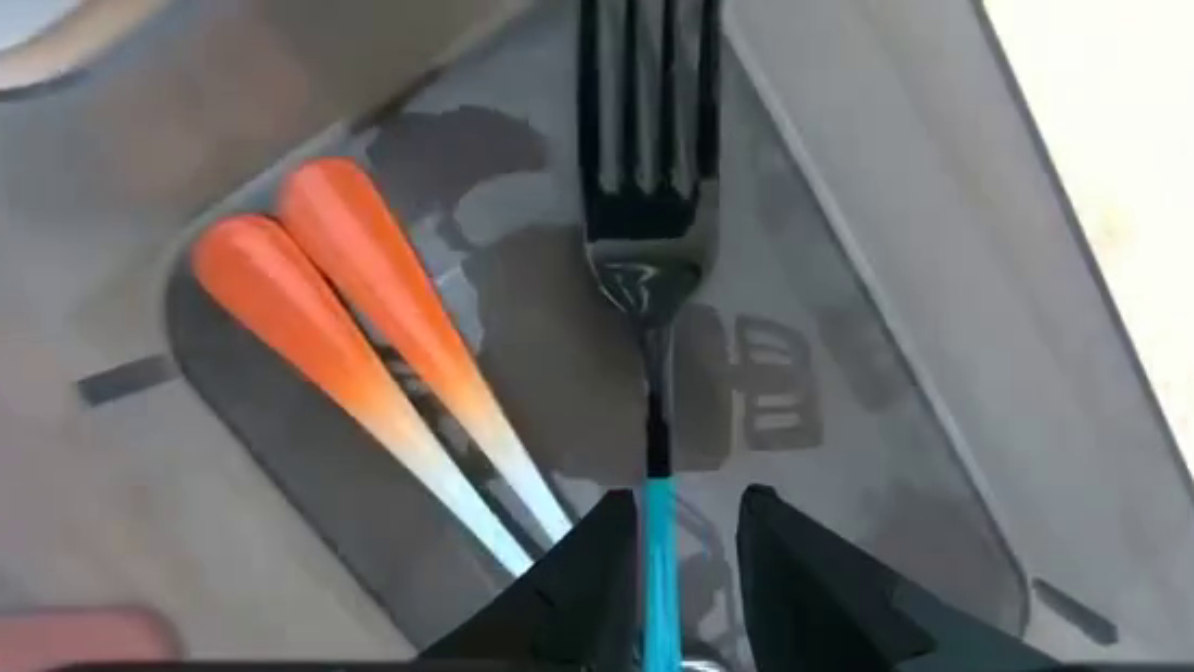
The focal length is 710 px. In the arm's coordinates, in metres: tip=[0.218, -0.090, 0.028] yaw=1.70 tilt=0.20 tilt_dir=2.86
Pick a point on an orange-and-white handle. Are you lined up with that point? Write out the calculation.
Orange-and-white handle: at (332, 209)
Going straight down, the gripper lands at: (660, 446)
Offset right in the picture: about -0.061 m
Offset up in the picture: about 0.047 m
Picture right, in the arm's axes = (cos(yaw), sin(yaw)) = (cos(1.70), sin(1.70)) = (-0.129, 0.992)
Picture up, in the arm's axes = (-sin(yaw), cos(yaw)) = (-0.992, -0.129)
Move = offset right * picture right + offset up * picture up = -0.061 * (-0.129, 0.992) + 0.047 * (-0.992, -0.129) = (-0.039, -0.067) m
Target = tip + move = (0.218, -0.090) + (-0.039, -0.067) = (0.179, -0.157) m
Length of the move = sqrt((-0.039)^2 + (-0.067)^2) = 0.078 m
Lined up (within 0.02 m)? 0.078 >= 0.02, so no
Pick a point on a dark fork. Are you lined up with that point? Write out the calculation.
Dark fork: at (649, 209)
Going straight down, the gripper lands at: (660, 446)
Offset right in the picture: about -0.006 m
Offset up in the picture: about 0.047 m
Picture right, in the arm's axes = (cos(yaw), sin(yaw)) = (cos(1.70), sin(1.70)) = (-0.129, 0.992)
Picture up, in the arm's axes = (-sin(yaw), cos(yaw)) = (-0.992, -0.129)
Move = offset right * picture right + offset up * picture up = -0.006 * (-0.129, 0.992) + 0.047 * (-0.992, -0.129) = (-0.046, -0.012) m
Target = tip + move = (0.218, -0.090) + (-0.046, -0.012) = (0.172, -0.102) m
Length of the move = sqrt((-0.046)^2 + (-0.012)^2) = 0.048 m
Lined up (within 0.02 m)? 0.048 >= 0.02, so no
